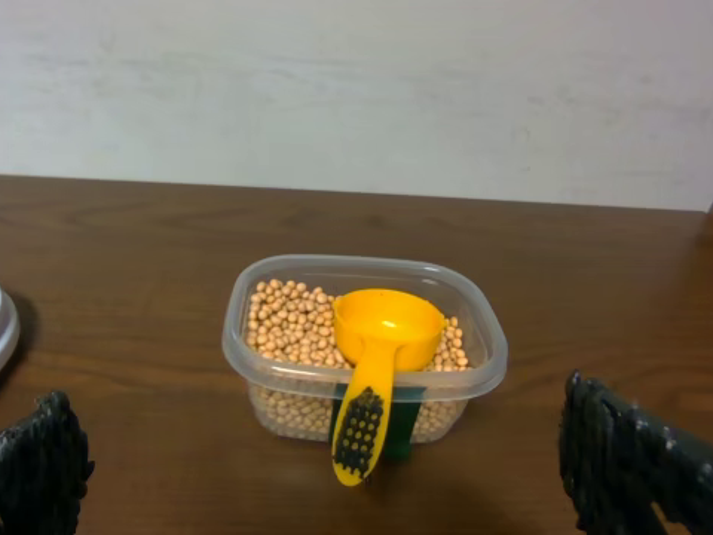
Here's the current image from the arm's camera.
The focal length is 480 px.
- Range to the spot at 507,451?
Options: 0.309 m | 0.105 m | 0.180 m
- 0.309 m
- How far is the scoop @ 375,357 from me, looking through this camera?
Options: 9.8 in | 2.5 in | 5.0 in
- 9.8 in
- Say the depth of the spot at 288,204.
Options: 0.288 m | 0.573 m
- 0.573 m
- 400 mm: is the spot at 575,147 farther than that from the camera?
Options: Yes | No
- Yes
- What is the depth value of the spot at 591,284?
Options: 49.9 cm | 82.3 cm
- 49.9 cm
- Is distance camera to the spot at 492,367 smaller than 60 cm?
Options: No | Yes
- Yes
